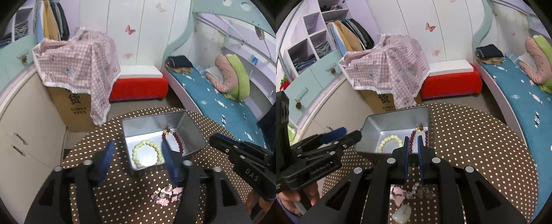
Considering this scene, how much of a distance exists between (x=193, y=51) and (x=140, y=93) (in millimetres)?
1100

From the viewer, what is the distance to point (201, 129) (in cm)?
27.8

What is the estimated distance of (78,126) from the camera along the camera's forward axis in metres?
0.945

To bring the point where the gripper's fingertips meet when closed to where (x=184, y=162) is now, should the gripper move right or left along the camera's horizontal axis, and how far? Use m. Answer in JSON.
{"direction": "right", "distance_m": 0.038}

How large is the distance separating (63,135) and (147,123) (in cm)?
103.8

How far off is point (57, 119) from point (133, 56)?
117.0 cm

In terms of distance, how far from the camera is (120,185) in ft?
0.555

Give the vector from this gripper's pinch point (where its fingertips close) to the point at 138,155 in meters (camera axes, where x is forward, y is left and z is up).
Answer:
(0.083, 0.001, -0.048)

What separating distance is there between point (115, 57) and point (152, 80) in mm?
512

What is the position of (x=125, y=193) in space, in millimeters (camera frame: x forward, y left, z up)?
(158, 24, -144)

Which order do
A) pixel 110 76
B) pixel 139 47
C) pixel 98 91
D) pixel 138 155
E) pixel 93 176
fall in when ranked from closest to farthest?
1. pixel 93 176
2. pixel 138 155
3. pixel 98 91
4. pixel 110 76
5. pixel 139 47

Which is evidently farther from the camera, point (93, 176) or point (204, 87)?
point (204, 87)

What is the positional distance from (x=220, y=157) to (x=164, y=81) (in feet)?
3.784

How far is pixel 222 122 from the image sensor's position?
2.324ft

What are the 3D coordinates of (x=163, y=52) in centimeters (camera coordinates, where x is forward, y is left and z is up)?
(127.2, -34.1, 88.6)

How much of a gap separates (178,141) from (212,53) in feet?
6.431

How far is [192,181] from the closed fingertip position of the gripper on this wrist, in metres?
0.085

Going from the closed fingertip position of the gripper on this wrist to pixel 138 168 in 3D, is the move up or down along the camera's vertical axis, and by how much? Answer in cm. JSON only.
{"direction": "down", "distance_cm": 6.9}

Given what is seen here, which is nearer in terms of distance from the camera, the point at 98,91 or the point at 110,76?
the point at 98,91

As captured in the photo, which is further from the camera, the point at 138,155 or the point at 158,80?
the point at 158,80

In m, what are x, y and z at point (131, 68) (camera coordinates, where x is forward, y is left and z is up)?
(1.252, 0.085, 0.587)

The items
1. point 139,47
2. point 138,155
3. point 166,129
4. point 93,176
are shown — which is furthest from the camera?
point 139,47

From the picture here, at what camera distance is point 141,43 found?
1141 millimetres

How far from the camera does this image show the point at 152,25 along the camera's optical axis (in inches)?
37.91

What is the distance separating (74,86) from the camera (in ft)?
1.812

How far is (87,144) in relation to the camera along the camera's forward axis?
0.720 feet

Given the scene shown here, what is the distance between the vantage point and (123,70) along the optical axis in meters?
1.211
